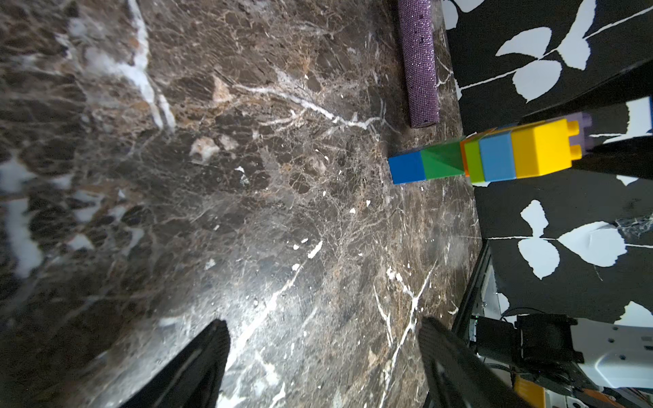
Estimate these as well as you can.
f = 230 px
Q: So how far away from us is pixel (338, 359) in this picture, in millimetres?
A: 188 millimetres, roughly.
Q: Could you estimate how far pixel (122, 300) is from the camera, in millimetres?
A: I'd estimate 99 millimetres.
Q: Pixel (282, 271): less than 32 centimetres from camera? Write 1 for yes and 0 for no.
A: 1
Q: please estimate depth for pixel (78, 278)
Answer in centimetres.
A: Approximately 9.0 centimetres.
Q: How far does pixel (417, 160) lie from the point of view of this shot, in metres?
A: I'd estimate 0.254 metres.
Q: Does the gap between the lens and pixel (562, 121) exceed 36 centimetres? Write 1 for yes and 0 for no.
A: 0
